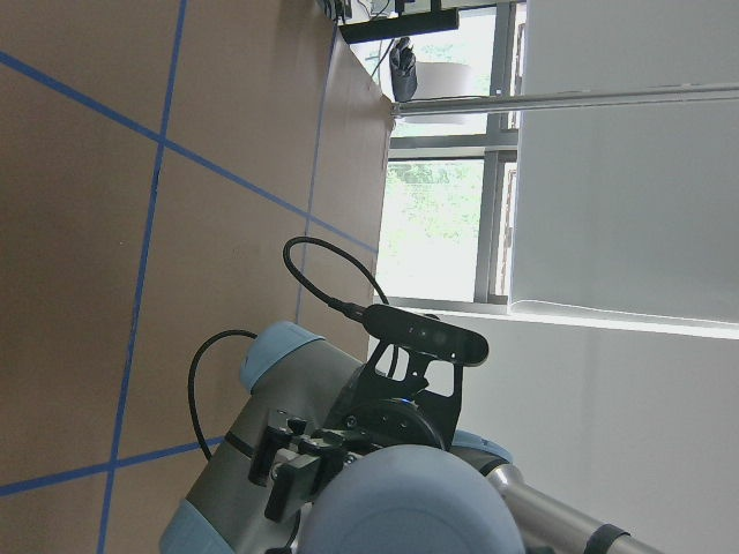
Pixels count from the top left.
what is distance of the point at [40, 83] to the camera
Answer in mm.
517 mm from the camera.
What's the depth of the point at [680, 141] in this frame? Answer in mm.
Roughly 2065 mm.
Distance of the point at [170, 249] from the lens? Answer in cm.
69.8 cm from the camera.
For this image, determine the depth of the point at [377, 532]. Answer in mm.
Roughly 204 mm.
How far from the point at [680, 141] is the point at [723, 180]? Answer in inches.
My estimate is 8.5 in.
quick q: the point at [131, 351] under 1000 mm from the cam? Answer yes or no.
Yes.
